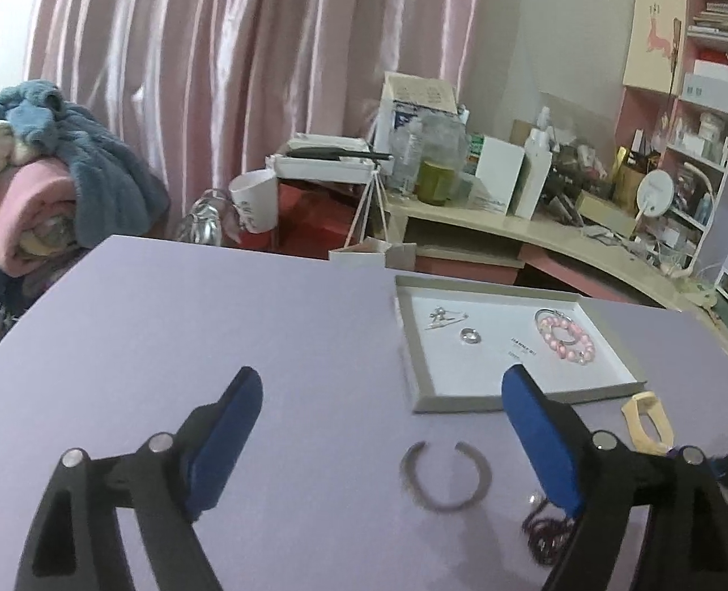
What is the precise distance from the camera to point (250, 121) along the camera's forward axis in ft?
2.940

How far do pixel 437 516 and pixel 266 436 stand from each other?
14.2cm

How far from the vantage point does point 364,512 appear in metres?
0.209

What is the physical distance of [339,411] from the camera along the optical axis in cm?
28.2

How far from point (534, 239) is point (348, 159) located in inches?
18.76

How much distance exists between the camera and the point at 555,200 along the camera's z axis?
919mm

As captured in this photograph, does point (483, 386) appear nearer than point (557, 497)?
No

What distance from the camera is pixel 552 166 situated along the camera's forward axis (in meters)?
0.952

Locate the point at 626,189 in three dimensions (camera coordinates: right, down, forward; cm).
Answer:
(93.0, -37.0, 93.9)

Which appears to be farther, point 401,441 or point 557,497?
point 401,441

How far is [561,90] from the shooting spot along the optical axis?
0.928 metres

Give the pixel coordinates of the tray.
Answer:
(423, 365)

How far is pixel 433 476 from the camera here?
0.782 feet

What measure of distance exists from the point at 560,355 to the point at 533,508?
21.4 cm

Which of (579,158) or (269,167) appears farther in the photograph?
(579,158)

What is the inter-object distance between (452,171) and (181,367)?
0.694 m

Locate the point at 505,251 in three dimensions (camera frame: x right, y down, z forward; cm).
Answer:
(37.1, -11.4, 86.0)

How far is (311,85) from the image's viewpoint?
2.830ft
